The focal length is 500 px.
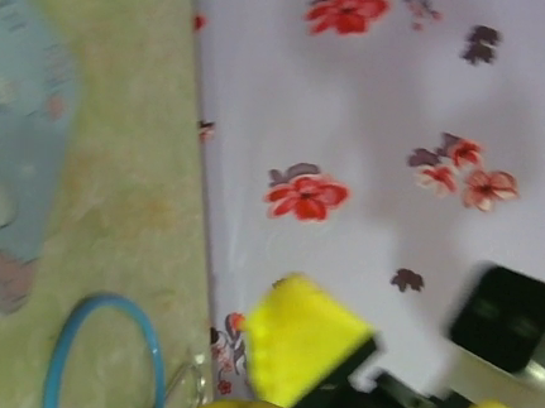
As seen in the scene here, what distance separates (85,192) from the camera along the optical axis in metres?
0.375

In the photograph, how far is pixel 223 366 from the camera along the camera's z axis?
0.702 metres

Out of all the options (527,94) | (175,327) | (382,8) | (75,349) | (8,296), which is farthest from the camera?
(382,8)

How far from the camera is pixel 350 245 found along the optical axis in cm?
70.0

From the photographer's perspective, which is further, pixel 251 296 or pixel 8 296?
pixel 251 296

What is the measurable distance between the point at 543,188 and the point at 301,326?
0.596 metres

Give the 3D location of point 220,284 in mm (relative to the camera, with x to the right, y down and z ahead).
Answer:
(-77, 119, 719)

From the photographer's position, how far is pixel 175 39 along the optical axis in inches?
24.94

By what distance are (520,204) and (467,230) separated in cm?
7.5

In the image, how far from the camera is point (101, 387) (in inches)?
14.20

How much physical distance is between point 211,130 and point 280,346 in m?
0.605

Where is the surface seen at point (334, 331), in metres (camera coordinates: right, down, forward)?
(0.024, 0.050, 0.195)

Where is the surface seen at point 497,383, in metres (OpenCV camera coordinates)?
(0.094, 0.075, 0.208)

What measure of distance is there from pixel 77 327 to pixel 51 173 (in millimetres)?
161

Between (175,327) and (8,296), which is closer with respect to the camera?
(8,296)

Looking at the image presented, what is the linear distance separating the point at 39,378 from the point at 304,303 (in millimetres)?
198

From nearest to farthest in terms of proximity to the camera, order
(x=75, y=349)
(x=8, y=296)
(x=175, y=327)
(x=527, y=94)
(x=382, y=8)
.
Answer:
1. (x=8, y=296)
2. (x=75, y=349)
3. (x=175, y=327)
4. (x=527, y=94)
5. (x=382, y=8)

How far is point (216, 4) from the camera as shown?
789 millimetres

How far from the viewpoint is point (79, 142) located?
37.4 cm

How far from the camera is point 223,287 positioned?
0.718 metres

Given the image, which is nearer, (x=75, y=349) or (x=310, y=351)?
(x=310, y=351)

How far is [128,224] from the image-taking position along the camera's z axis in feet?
1.443

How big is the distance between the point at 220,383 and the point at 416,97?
49.1cm
